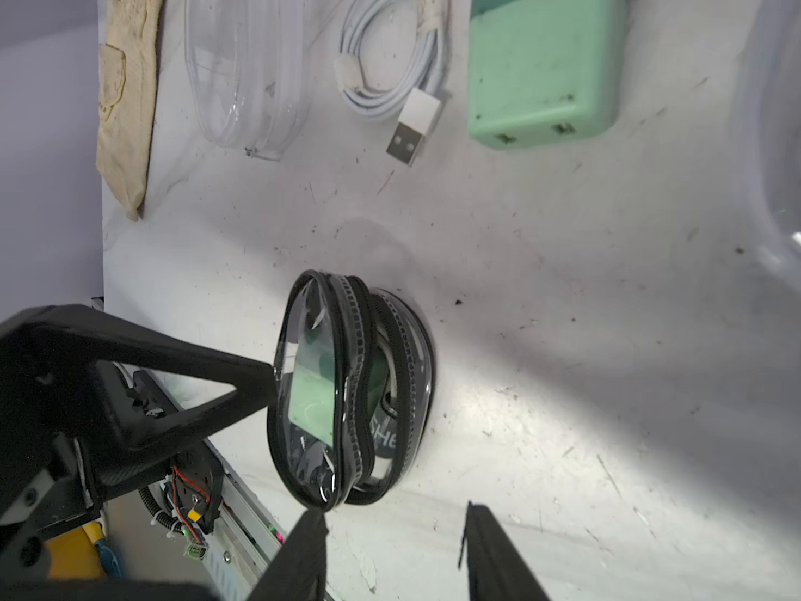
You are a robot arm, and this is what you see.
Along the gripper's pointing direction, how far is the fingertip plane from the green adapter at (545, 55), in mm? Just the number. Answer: 59
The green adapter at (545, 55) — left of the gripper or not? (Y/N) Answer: N
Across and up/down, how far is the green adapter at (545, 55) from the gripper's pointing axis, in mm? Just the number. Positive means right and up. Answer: [42, 103]
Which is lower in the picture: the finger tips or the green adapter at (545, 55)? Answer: the finger tips
